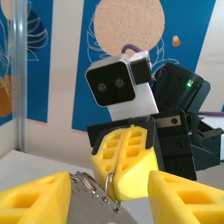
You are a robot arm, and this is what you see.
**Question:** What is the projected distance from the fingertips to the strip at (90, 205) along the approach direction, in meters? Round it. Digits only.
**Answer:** 0.02

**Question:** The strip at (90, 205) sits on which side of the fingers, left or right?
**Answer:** left

